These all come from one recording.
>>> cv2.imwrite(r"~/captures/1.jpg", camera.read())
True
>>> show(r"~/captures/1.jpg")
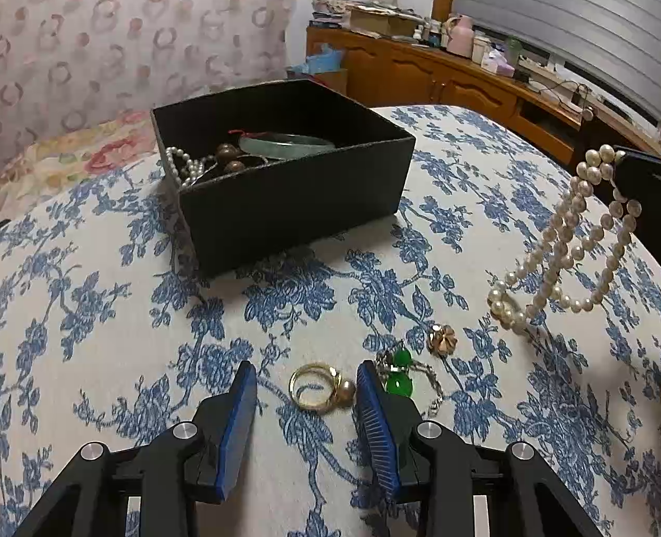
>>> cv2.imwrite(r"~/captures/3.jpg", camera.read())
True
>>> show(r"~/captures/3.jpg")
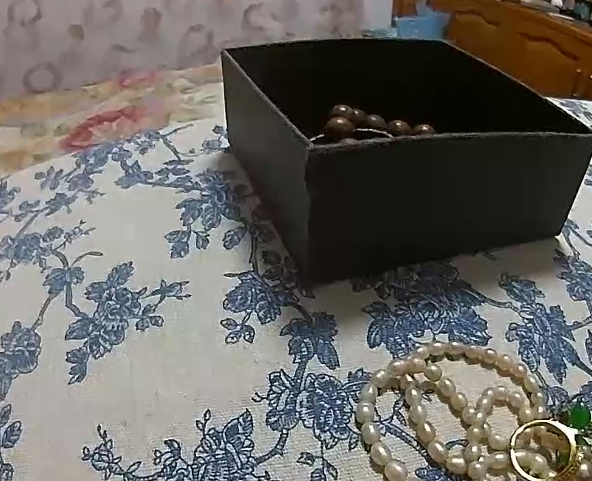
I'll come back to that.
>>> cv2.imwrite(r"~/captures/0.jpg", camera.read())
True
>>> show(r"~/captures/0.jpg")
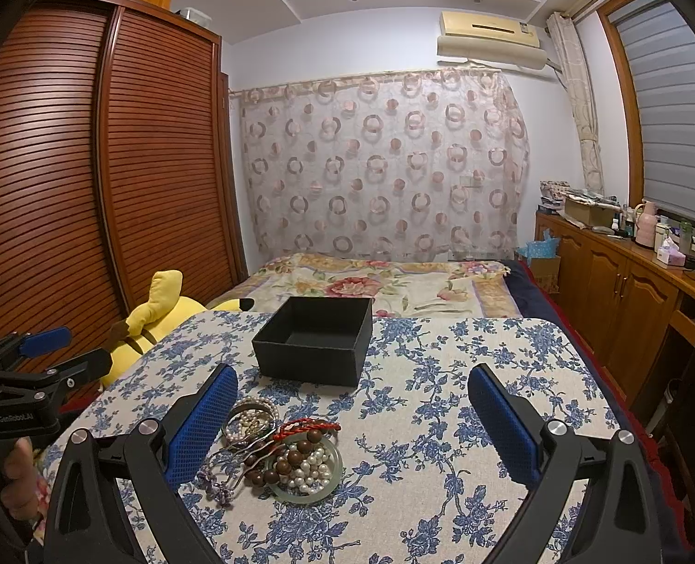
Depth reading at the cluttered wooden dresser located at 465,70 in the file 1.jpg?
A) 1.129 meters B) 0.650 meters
A
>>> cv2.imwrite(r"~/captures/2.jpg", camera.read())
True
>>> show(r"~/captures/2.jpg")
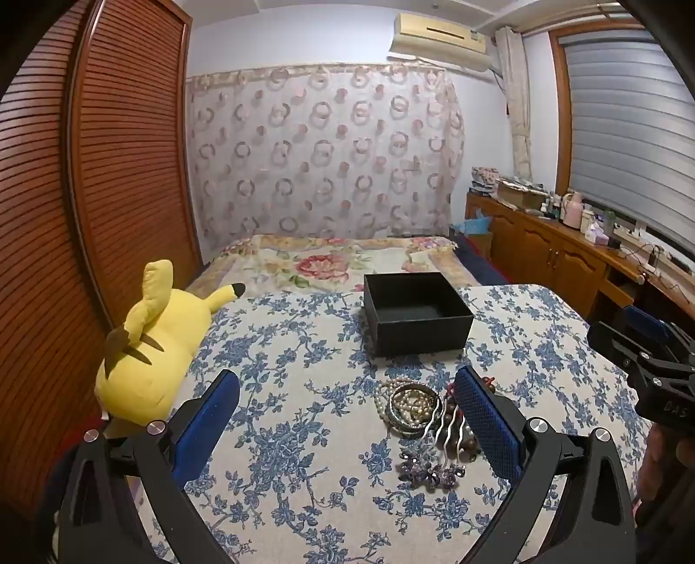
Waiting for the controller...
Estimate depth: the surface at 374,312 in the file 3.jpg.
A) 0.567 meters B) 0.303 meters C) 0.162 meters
C
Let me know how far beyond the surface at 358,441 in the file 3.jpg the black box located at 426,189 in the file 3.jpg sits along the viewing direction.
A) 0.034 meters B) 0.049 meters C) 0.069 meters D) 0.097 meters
A
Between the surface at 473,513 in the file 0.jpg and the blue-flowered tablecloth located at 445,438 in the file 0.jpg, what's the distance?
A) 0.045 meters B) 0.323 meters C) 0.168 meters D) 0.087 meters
D
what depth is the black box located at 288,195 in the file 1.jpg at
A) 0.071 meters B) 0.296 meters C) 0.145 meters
C
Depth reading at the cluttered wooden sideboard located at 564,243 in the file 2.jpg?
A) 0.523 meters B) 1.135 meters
B
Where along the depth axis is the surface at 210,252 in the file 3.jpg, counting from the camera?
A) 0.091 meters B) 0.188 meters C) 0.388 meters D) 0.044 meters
B
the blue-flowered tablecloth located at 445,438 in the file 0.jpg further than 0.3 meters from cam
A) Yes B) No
B
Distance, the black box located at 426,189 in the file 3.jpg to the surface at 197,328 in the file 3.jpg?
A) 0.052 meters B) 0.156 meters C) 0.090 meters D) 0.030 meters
C
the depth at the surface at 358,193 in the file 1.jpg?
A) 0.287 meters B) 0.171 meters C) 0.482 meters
B
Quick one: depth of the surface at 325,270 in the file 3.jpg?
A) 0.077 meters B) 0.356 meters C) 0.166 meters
C
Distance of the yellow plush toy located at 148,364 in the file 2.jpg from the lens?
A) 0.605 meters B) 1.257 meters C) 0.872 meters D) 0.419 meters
D
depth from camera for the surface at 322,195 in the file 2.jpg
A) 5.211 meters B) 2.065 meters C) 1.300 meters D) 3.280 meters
B
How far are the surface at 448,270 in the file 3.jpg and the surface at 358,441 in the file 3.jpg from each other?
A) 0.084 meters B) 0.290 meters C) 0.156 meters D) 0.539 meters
A
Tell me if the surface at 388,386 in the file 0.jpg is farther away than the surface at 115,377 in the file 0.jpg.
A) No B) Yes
A
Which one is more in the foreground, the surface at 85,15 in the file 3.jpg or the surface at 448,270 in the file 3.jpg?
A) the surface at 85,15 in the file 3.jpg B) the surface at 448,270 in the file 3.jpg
B
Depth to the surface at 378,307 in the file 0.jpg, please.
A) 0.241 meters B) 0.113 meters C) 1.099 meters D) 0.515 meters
C
